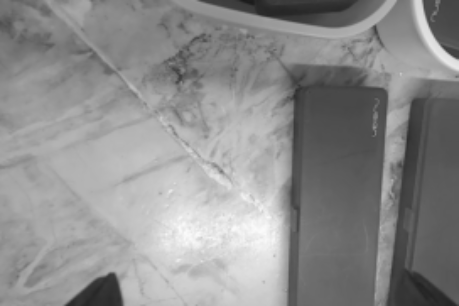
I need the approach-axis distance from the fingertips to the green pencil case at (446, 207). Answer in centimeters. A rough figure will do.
roughly 12 cm

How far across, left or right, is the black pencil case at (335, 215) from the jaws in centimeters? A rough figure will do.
6 cm right

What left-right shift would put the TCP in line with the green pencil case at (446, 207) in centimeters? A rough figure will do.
16 cm right

